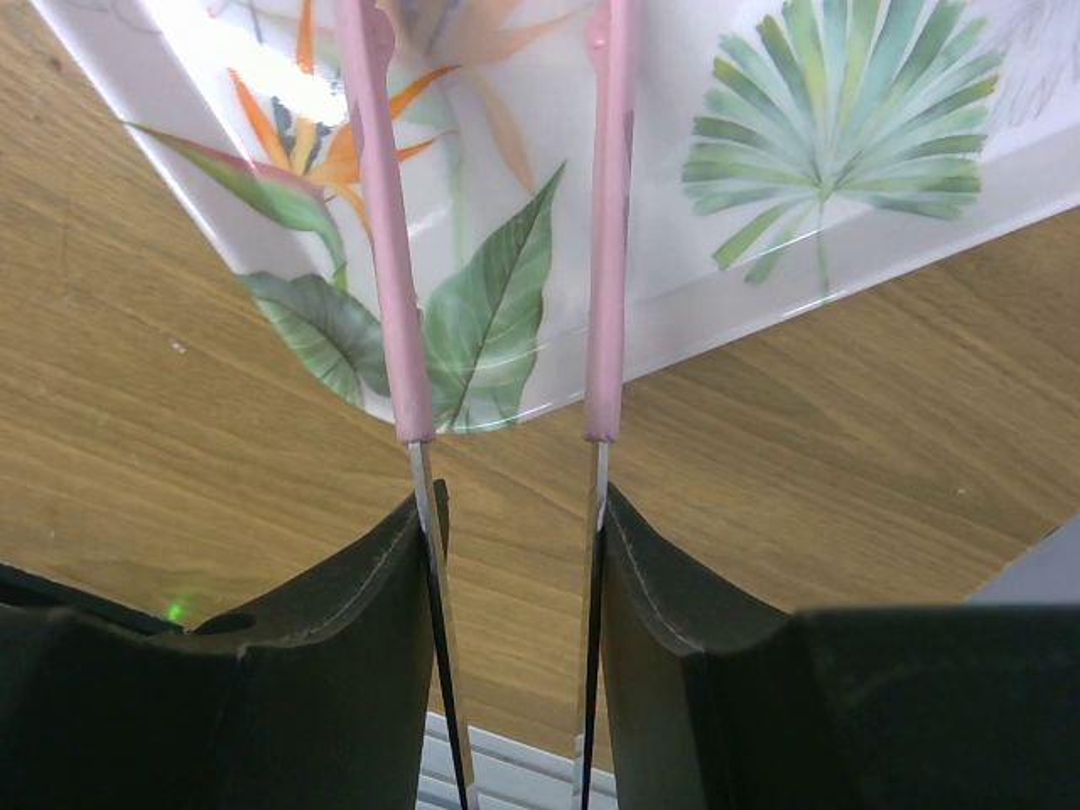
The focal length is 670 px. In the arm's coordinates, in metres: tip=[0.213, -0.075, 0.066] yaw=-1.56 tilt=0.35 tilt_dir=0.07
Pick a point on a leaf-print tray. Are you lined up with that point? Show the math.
Leaf-print tray: pixel (831, 144)
Going straight down, the gripper lands at: (524, 415)
Offset right in the image ≈ 0.074 m
Offset up in the image ≈ 0.067 m
Image right, in the arm's axes = (cos(yaw), sin(yaw)) = (cos(-1.56), sin(-1.56)) = (0.011, -1.000)
Image up, in the arm's axes = (-sin(yaw), cos(yaw)) = (1.000, 0.011)
Move = offset right × image right + offset up × image up = 0.074 × (0.011, -1.000) + 0.067 × (1.000, 0.011) = (0.068, -0.073) m
Target = tip + move = (0.213, -0.075) + (0.068, -0.073) = (0.281, -0.148) m
Length of the move = √(0.068² + (-0.073)²) = 0.100 m
Lined up (within 0.02 m)? 0.100 ≥ 0.02, so no
